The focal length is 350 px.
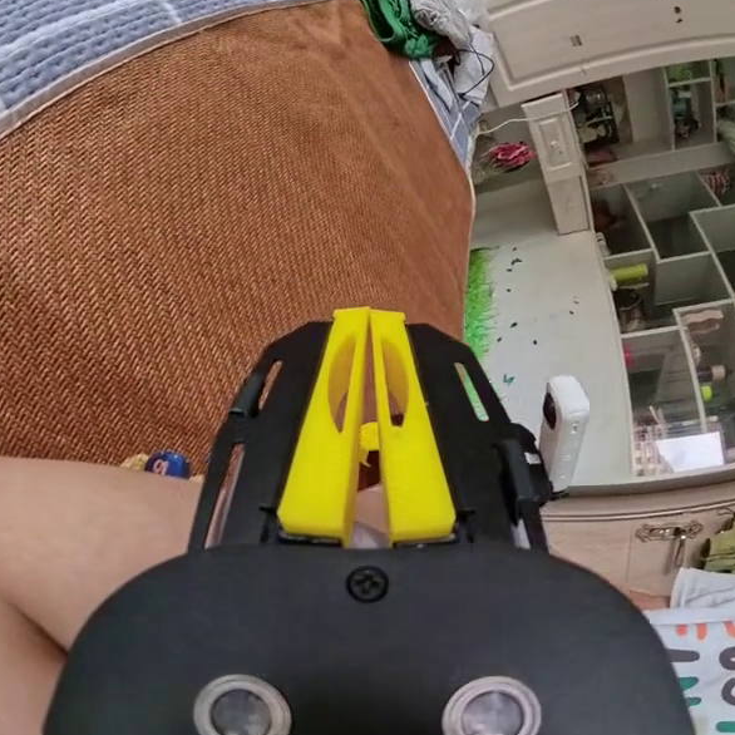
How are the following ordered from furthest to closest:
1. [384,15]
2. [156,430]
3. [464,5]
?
1. [464,5]
2. [384,15]
3. [156,430]

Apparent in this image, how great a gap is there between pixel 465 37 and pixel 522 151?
116.8 centimetres

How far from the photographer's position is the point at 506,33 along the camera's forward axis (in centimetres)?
163.6

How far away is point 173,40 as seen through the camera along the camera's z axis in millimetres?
339

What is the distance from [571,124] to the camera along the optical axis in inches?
81.43

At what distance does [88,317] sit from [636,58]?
11.020 ft

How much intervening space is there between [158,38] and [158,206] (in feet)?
0.935

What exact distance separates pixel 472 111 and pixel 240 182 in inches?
84.47

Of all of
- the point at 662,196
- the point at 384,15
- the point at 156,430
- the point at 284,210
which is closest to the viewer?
the point at 156,430

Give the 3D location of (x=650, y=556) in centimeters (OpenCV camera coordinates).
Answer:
(170.3, 123.7, 159.1)

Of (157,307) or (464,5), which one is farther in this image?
(464,5)

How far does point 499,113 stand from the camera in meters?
2.234

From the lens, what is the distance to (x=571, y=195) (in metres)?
2.697

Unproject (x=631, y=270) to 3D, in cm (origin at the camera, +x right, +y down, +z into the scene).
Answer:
(254.4, -84.7, 271.9)

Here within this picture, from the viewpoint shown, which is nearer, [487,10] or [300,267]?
[300,267]

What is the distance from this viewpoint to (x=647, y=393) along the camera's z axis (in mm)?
2421

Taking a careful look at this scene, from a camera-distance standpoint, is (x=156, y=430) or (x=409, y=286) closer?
(x=156, y=430)

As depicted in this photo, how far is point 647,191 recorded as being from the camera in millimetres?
2911

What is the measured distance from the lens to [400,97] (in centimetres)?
103.5

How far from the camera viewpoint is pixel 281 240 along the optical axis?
1.846 feet

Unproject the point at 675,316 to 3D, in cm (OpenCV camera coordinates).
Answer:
(259.2, -32.6, 226.1)

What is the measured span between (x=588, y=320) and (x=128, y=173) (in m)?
3.198

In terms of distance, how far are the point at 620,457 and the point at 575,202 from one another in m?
2.324
